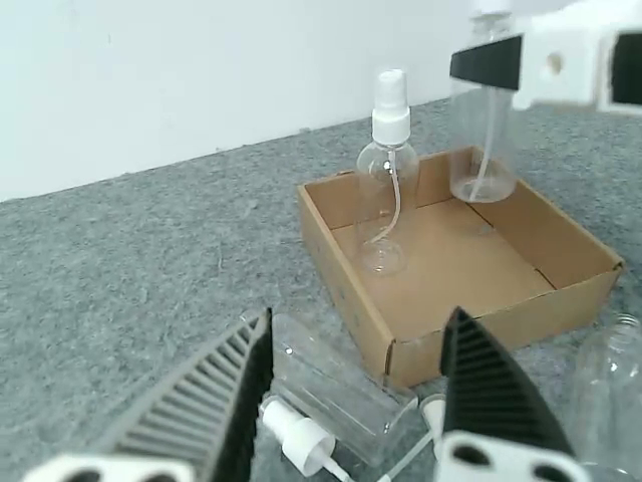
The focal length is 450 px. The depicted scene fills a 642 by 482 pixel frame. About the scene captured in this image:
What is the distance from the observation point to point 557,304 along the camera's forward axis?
0.240 m

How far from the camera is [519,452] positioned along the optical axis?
0.075 meters

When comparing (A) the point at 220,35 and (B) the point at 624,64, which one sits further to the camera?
(A) the point at 220,35

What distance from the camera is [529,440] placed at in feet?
0.254

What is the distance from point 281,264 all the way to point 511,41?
189 mm

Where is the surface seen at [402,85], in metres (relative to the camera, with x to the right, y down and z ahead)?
(0.043, -0.083, 0.237)

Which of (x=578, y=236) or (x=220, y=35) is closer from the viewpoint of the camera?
(x=578, y=236)

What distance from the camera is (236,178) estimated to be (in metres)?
0.391

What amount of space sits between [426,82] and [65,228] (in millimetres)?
391

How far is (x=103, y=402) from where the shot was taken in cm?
24.9

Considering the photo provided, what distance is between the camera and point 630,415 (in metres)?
0.222

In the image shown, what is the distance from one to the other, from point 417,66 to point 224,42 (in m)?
0.209

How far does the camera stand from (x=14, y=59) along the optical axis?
360 millimetres

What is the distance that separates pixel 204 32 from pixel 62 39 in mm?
113

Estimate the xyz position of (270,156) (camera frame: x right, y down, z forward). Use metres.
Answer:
(-0.046, -0.082, 0.418)

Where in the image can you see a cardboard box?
[346,276]

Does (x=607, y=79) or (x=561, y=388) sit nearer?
(x=607, y=79)

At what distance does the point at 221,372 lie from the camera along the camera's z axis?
0.096 m
